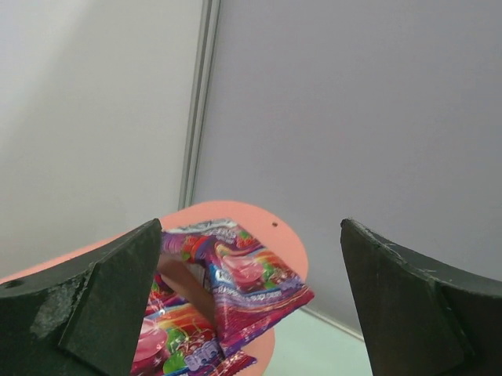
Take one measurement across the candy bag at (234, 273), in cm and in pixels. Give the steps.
Actual size ≈ 13.2 cm
Opposite edges: (200, 223), (271, 326)
Apparent size = √((271 - 200)² + (326 - 223)²) = 125 px
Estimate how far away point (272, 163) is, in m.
0.721
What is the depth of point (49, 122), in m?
0.419
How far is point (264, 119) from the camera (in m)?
0.688
